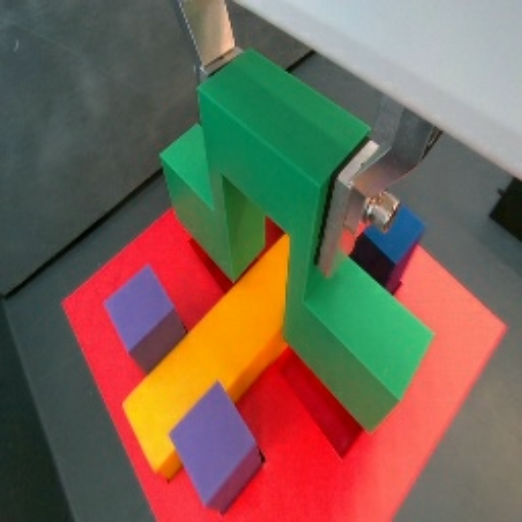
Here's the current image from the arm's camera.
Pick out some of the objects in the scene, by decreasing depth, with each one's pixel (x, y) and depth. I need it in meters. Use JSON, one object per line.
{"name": "yellow block", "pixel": [239, 337], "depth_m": 0.195}
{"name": "red square board", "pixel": [302, 476], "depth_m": 0.187}
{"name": "blue block", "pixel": [384, 255], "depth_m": 0.183}
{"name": "purple block", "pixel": [141, 312], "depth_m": 0.175}
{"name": "purple block", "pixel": [215, 445], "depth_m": 0.145}

